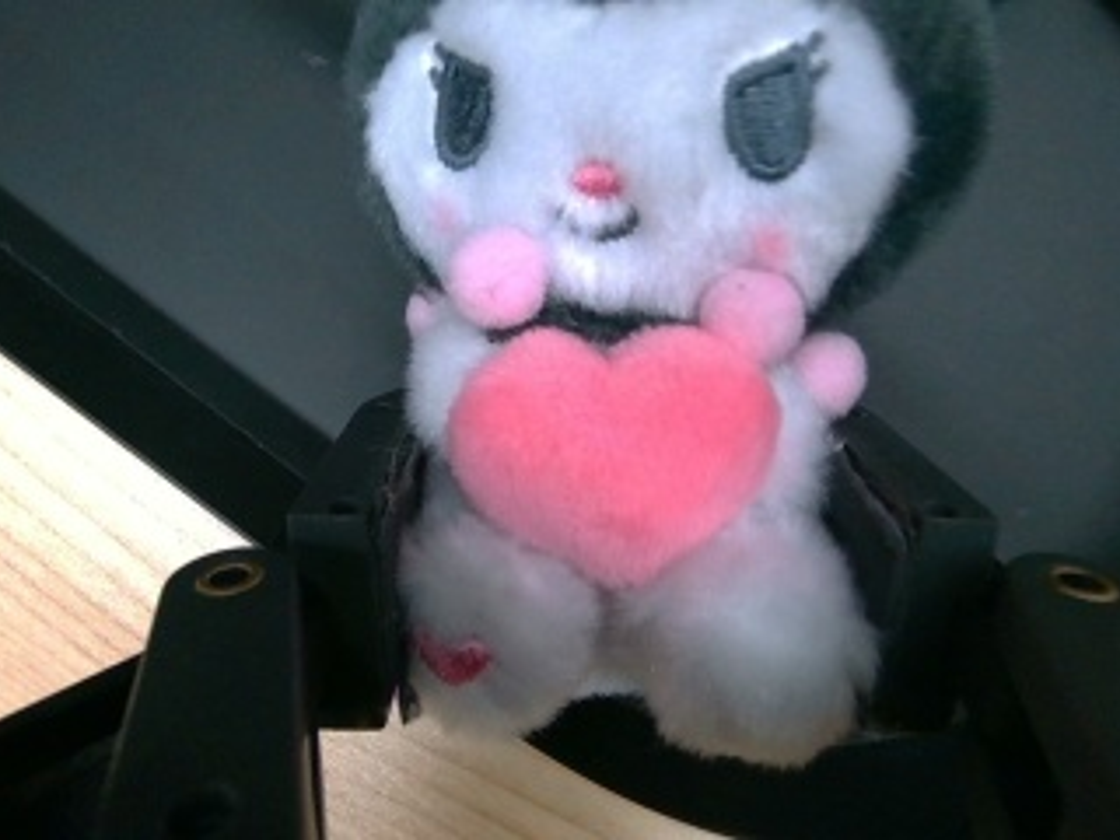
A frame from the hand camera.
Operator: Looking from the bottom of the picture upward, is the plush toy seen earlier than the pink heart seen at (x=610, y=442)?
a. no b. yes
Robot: a.
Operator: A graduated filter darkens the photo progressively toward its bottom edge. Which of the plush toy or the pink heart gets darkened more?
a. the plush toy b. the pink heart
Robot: b.
